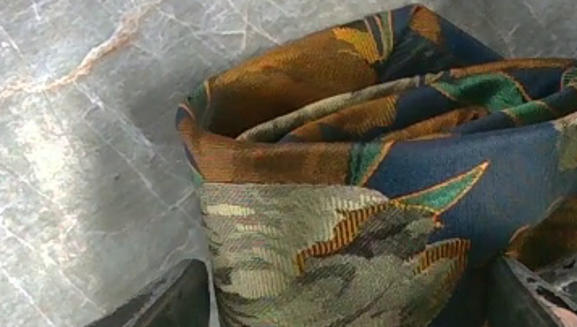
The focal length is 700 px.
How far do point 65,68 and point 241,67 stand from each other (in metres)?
0.042

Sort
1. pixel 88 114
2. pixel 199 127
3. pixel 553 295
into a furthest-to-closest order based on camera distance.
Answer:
pixel 88 114, pixel 199 127, pixel 553 295

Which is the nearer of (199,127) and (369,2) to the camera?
(199,127)

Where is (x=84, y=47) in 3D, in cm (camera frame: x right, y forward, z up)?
(-4.6, 16.5, 2.6)

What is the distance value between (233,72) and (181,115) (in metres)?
0.017

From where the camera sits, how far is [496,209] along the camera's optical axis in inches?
4.87

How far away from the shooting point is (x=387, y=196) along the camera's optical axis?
11.9cm

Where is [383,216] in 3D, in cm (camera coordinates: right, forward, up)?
(1.7, 12.1, -0.9)

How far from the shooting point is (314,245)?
124 millimetres

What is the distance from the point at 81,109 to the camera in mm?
167

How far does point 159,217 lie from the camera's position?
0.569 feet

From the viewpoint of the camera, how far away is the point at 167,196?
17.3 centimetres

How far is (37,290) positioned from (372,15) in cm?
10.4

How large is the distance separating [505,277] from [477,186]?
1.9 cm

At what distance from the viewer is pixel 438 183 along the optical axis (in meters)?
0.119

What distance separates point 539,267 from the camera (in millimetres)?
135

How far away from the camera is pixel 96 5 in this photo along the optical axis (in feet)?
0.537

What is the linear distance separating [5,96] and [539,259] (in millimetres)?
122

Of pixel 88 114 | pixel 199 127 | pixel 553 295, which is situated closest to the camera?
pixel 553 295

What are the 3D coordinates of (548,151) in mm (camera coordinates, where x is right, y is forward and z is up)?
(47, 122, 2)

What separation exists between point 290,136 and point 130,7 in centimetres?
5.7

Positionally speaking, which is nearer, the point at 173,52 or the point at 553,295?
the point at 553,295

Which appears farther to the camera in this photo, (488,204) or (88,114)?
(88,114)
